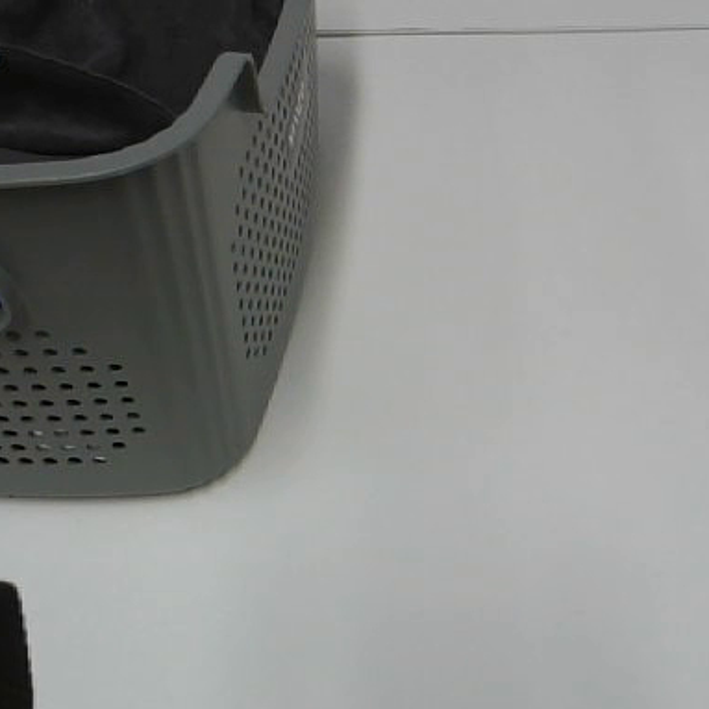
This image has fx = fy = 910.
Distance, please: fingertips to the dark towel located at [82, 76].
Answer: It's 399 mm.
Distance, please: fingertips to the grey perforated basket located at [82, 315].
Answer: It's 237 mm.
